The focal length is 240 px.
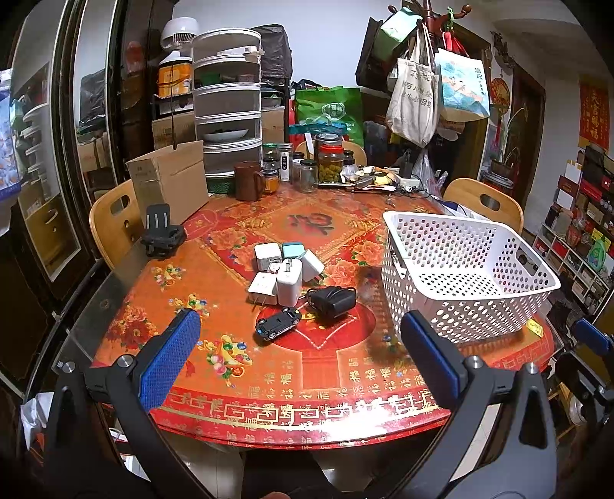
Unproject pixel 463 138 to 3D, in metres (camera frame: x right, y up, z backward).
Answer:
(1.070, 0.700, -1.178)

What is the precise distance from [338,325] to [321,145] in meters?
0.767

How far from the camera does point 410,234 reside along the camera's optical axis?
0.425 meters

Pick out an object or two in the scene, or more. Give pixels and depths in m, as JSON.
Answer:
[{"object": "toy car", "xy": [276, 322], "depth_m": 0.353}, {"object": "round table", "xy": [307, 384], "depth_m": 0.291}, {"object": "cardboard box", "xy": [168, 180], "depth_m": 0.578}, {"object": "brown mug", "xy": [247, 186], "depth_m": 0.801}, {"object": "white basket", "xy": [460, 276], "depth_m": 0.457}, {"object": "black adapter", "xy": [331, 301], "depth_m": 0.372}]

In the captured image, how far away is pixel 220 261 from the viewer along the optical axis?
21.02 inches

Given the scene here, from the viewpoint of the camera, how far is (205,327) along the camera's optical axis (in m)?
0.369

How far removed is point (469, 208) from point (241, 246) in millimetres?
986

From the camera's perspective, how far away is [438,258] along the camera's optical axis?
0.445 m

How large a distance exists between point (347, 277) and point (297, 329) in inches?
7.01

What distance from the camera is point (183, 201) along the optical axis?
0.668 meters

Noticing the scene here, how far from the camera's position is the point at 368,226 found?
2.305ft

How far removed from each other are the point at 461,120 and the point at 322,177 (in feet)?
2.589

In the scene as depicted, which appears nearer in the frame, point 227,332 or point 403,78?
point 227,332

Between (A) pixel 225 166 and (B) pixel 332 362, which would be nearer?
(B) pixel 332 362

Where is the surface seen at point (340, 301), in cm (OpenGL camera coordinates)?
(6.4, -9.4, -37.3)

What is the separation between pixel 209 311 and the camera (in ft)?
1.317

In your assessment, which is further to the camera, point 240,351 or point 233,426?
point 240,351

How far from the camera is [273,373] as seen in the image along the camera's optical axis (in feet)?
0.998
